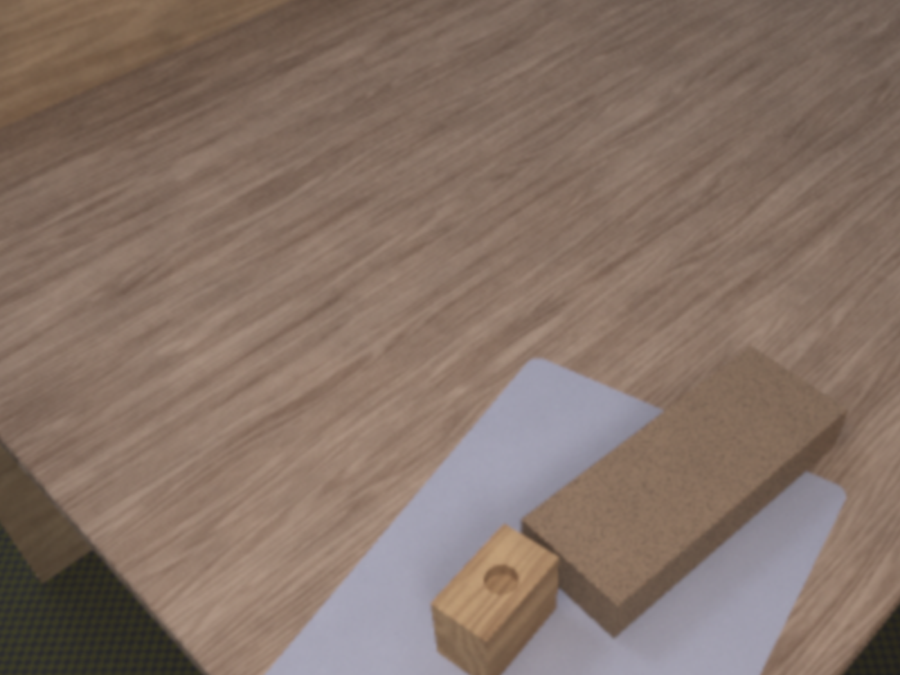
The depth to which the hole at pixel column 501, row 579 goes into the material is 0.012 metres.
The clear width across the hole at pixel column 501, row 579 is 0.023 metres.
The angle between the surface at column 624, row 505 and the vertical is 90 deg.
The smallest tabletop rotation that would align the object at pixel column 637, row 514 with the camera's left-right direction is 40 deg.
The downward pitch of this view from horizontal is 44 deg.
